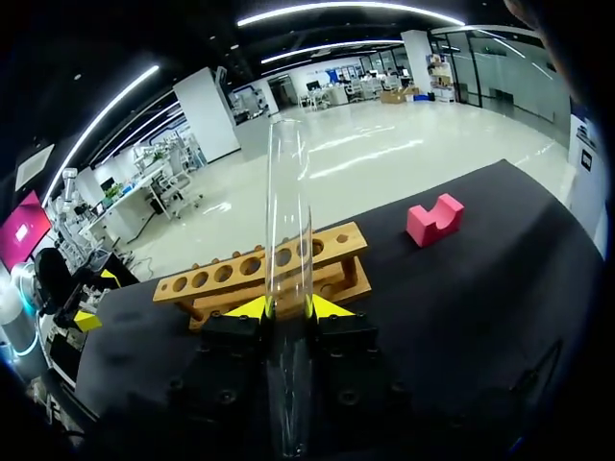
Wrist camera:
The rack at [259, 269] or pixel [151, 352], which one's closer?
rack at [259, 269]
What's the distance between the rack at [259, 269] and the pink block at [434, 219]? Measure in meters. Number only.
0.212
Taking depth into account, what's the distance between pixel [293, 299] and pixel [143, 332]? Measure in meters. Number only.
0.339
